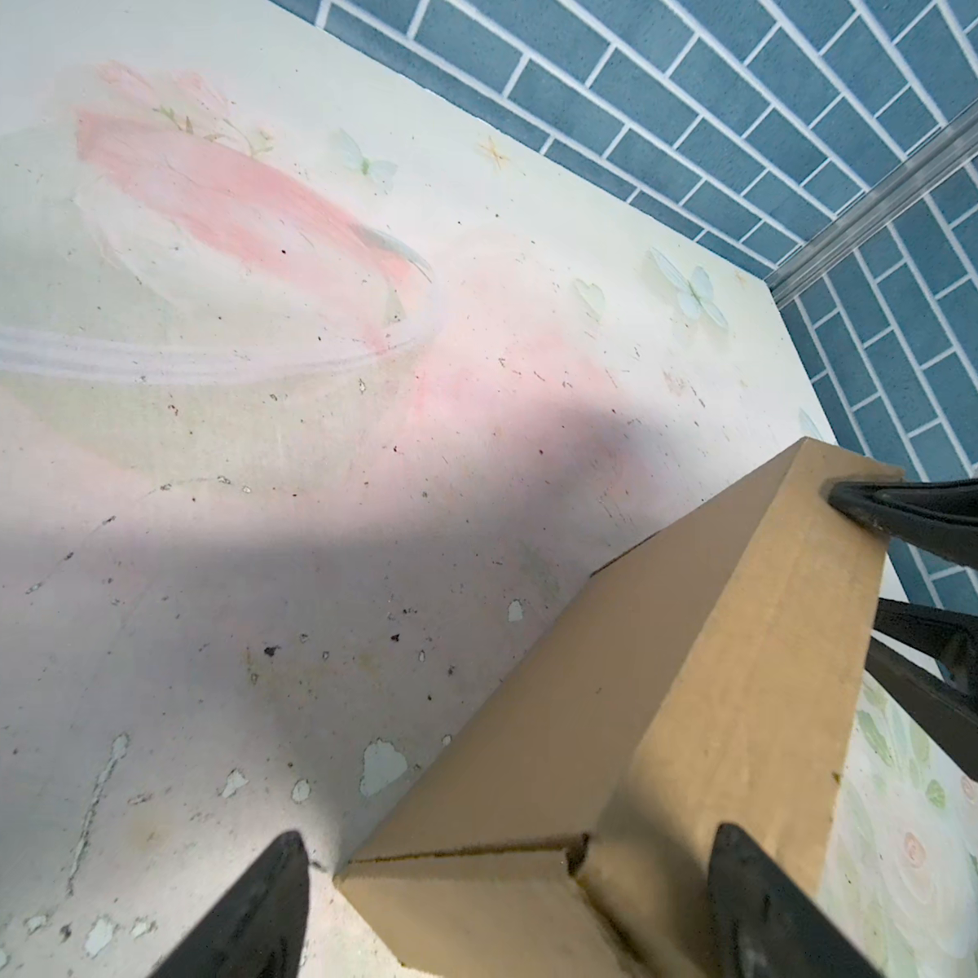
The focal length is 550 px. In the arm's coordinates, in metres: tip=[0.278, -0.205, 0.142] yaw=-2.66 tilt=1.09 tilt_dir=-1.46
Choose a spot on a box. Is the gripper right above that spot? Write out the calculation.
Box: pixel (667, 721)
Spot straight below the gripper: (275, 860)
Offset right in the image ≈ 0.035 m
Offset up in the image ≈ 0.022 m
Image right, in the arm's axes = (cos(yaw), sin(yaw)) = (cos(-2.66), sin(-2.66)) = (-0.886, -0.463)
Image up, in the arm's axes = (-sin(yaw), cos(yaw)) = (0.463, -0.886)
Move = offset right · image right + offset up · image up = 0.035 · (-0.886, -0.463) + 0.022 · (0.463, -0.886) = (-0.021, -0.036) m
Target = tip + move = (0.278, -0.205) + (-0.021, -0.036) = (0.257, -0.241) m
Length of the move = √((-0.021)² + (-0.036)²) = 0.042 m
Lined up (within 0.02 m)? 0.042 ≥ 0.02, so no
